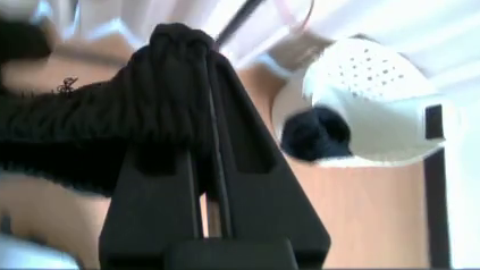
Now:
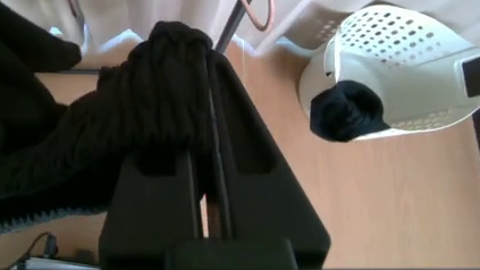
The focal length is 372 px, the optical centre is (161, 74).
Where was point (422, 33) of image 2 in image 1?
[394, 73]
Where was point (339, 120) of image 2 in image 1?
[309, 142]
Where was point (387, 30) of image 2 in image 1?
[363, 65]
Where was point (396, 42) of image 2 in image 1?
[369, 78]
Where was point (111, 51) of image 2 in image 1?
[97, 41]
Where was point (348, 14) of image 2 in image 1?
[332, 42]
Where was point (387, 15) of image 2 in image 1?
[366, 51]
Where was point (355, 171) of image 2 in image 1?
[312, 194]
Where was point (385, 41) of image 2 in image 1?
[359, 75]
